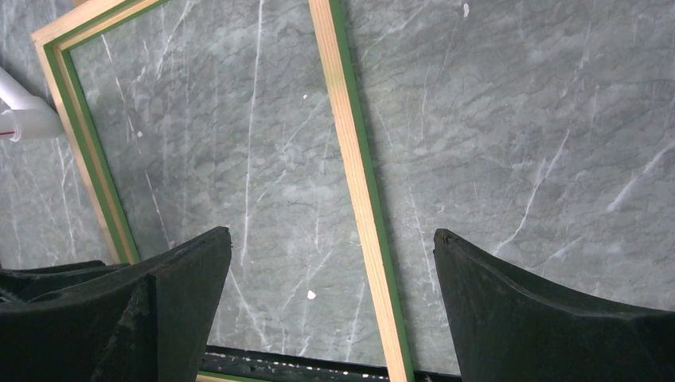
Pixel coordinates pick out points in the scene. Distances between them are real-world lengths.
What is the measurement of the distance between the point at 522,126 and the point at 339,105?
0.403 ft

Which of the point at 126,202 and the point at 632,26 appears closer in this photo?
the point at 632,26

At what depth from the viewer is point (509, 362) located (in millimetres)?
80

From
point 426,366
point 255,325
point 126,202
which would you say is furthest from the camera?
point 126,202

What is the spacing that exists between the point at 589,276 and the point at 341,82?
0.214 metres

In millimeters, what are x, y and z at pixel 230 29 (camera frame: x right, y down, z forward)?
(-95, -133, 287)

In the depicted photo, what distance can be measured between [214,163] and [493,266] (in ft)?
0.957

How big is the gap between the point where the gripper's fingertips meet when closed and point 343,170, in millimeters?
136

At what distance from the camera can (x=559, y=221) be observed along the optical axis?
9.04 inches

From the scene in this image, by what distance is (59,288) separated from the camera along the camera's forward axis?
30.5 cm

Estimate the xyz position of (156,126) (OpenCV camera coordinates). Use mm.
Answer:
(-190, -64, 348)

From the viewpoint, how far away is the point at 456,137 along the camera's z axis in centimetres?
24.1

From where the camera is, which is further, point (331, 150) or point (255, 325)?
point (255, 325)

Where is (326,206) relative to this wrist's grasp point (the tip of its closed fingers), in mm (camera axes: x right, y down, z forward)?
(-9, -4, 147)

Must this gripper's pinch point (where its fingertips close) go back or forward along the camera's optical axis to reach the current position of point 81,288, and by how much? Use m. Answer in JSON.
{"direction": "back", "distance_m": 0.068}

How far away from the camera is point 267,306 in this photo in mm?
355

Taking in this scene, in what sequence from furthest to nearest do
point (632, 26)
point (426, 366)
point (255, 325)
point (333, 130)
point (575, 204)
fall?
point (255, 325), point (426, 366), point (333, 130), point (575, 204), point (632, 26)

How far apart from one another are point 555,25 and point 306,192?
0.691 ft

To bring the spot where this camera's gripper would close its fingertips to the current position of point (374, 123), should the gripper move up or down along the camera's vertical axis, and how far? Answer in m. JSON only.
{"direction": "up", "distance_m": 0.068}

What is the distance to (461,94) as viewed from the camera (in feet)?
0.762

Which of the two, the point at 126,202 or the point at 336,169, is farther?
the point at 126,202

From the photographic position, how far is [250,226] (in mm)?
335

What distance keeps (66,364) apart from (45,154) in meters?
0.504

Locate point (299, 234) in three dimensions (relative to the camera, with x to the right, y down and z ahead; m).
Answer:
(-0.040, 0.041, 0.315)

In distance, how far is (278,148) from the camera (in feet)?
0.981

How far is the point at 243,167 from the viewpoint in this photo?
0.320 m

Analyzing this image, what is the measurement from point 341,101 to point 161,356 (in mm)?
192
